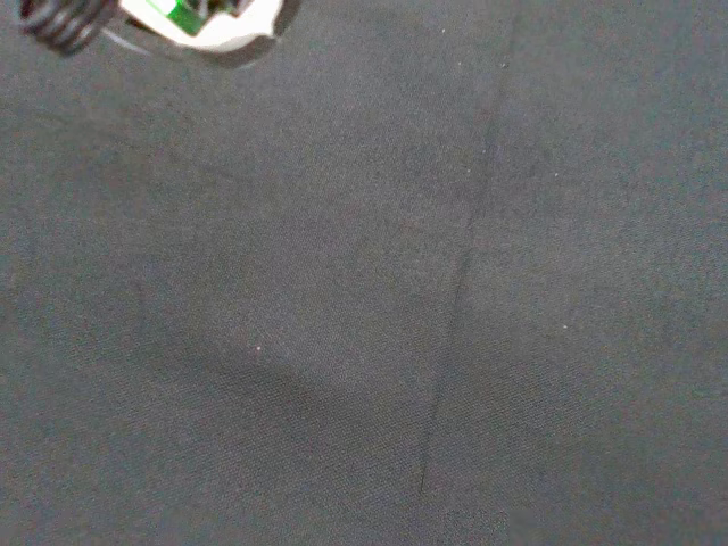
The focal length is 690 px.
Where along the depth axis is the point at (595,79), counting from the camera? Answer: That's 27.0 centimetres.
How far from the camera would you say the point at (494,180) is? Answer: 24.1 centimetres, roughly.
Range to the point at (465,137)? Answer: About 24.6 centimetres from the camera.
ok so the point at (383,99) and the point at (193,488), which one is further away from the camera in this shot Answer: It would be the point at (383,99).
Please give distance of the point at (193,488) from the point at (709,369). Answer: 16.5 centimetres or so.
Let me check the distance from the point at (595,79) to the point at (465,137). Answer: approx 6.4 centimetres
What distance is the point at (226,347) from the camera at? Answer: About 20.0 centimetres.
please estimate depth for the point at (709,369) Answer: About 22.9 centimetres from the camera.
